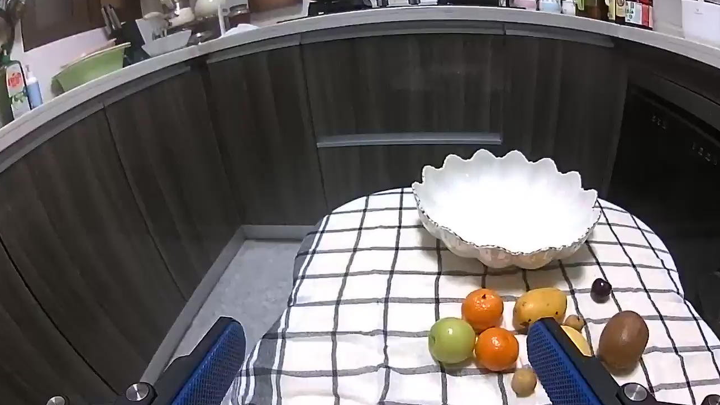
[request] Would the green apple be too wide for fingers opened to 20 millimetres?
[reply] yes
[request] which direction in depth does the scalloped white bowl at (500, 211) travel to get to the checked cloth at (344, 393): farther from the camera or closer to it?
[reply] closer
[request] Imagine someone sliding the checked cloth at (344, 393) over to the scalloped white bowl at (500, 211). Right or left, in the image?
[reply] right
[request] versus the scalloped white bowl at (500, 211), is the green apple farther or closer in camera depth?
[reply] closer
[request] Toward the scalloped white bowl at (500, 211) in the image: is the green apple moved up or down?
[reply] up
